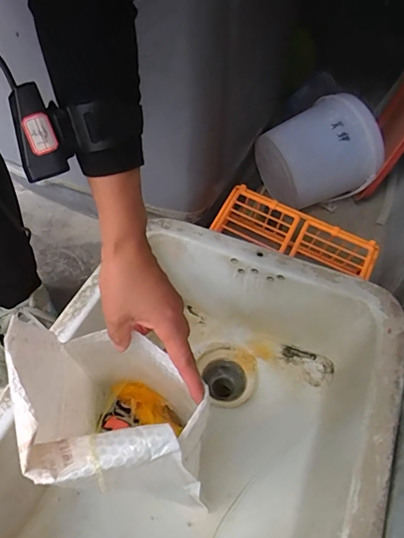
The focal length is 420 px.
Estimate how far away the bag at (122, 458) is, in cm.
41.8
